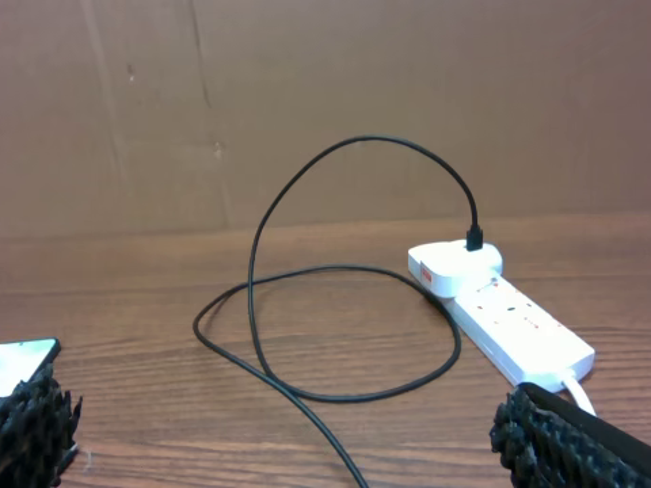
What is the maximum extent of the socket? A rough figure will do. 11 cm
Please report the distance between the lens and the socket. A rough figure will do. 36 cm
